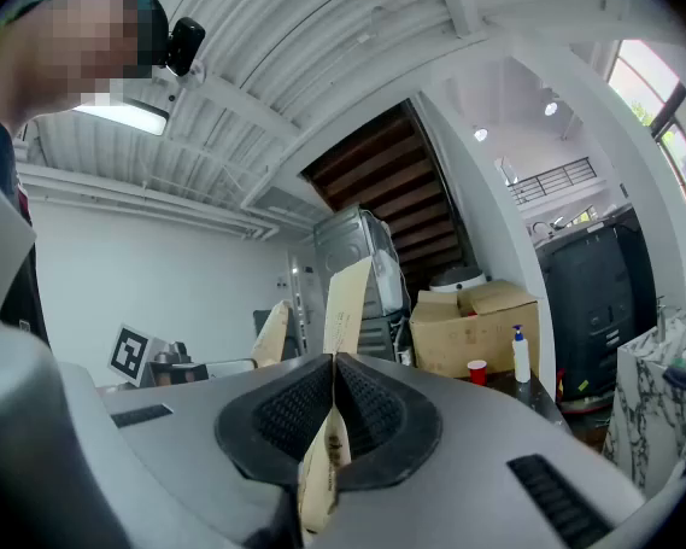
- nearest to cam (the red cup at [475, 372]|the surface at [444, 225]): the red cup at [475, 372]
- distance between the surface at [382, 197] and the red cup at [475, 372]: 1.84m
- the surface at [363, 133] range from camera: 1.45m
